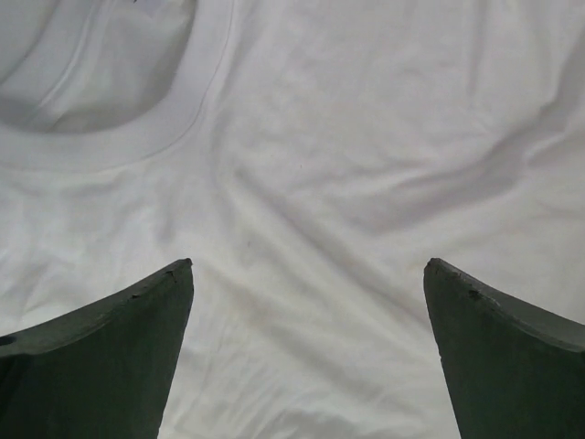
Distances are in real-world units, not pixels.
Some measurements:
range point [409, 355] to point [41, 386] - 0.28 metres
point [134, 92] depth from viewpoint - 0.21 metres
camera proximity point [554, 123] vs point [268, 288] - point [268, 288]
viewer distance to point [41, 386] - 0.07 metres
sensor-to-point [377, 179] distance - 0.26 metres
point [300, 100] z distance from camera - 0.24 metres
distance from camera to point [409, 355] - 0.30 metres
